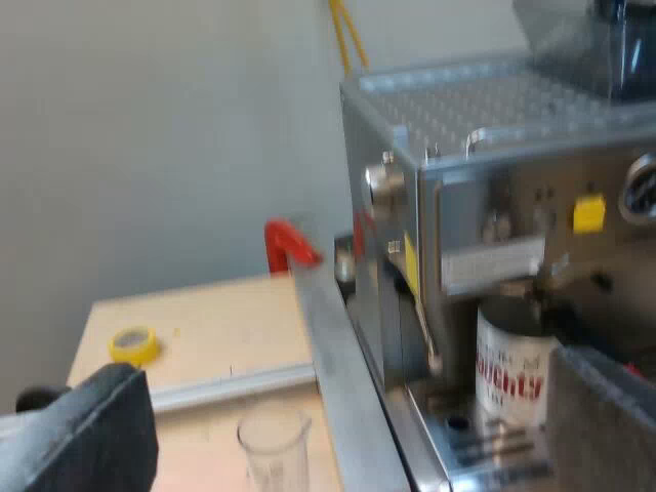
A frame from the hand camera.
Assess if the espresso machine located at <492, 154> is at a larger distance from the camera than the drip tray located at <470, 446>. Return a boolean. False
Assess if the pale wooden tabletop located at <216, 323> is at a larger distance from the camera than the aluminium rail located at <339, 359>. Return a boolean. True
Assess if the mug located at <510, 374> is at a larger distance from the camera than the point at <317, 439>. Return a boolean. False
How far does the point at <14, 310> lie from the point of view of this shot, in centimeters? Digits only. 101
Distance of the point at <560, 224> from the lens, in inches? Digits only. 16
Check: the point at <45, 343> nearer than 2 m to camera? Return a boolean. True
